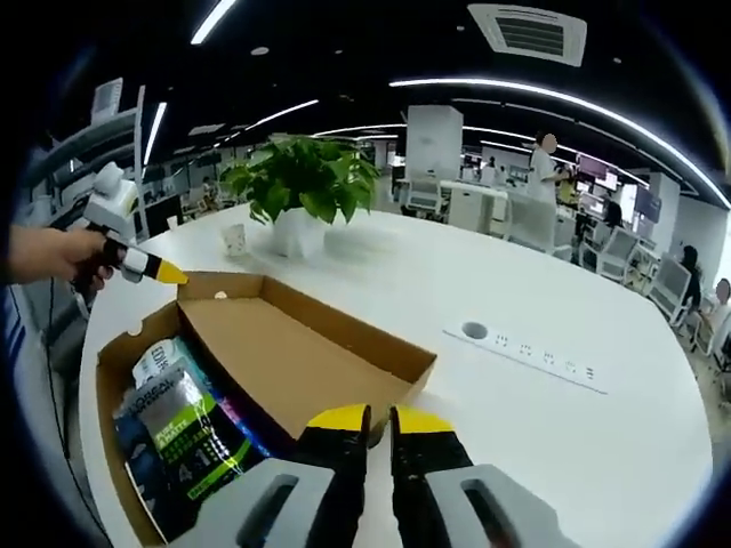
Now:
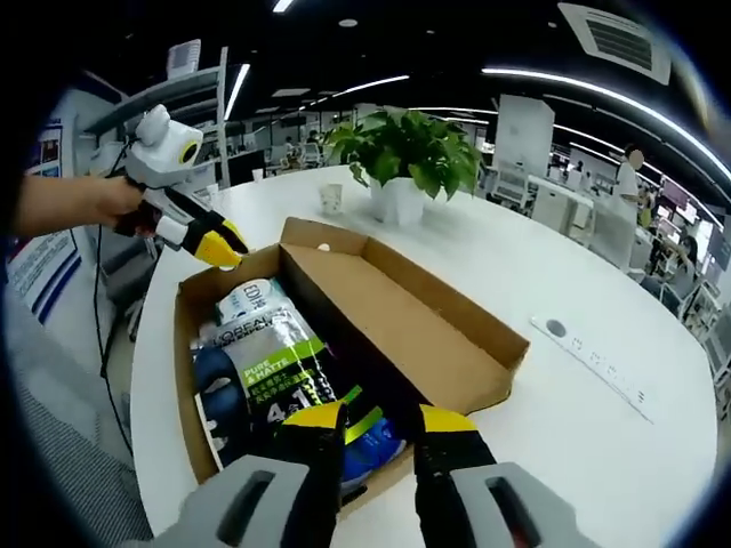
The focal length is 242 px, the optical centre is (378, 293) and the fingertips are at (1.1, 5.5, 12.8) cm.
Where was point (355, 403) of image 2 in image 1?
[247, 454]
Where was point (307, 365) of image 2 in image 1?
[205, 423]
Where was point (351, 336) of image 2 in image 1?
[236, 389]
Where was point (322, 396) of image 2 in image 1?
[219, 453]
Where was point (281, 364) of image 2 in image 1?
[182, 425]
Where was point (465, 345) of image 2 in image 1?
[368, 371]
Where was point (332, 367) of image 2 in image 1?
[225, 422]
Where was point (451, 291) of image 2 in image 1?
[349, 320]
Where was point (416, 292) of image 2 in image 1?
[315, 327]
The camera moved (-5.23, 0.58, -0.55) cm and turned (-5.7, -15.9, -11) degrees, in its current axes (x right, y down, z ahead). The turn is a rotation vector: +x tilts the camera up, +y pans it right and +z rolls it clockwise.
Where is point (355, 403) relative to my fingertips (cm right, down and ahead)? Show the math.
Match in image 1: (247, 454)
Lens distortion: too large to triangulate
Estimated depth ≈ 15.4 cm
Right of the camera ≈ -1.5 cm
Down from the camera ≈ 7.6 cm
Offset = (right, down, depth) - fingertips = (-1.5, 7.6, 15.4) - (1.1, 5.5, 12.8) = (-2.6, 2.1, 2.6) cm
Would the fingertips close on that exact spot? no
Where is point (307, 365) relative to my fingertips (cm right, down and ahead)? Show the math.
Match in image 1: (205, 423)
Lens distortion: too large to triangulate
Estimated depth ≈ 17.6 cm
Right of the camera ≈ -5.5 cm
Down from the camera ≈ 5.6 cm
Offset = (right, down, depth) - fingertips = (-5.5, 5.6, 17.6) - (1.1, 5.5, 12.8) = (-6.6, 0.1, 4.8) cm
Would the fingertips close on that exact spot? no
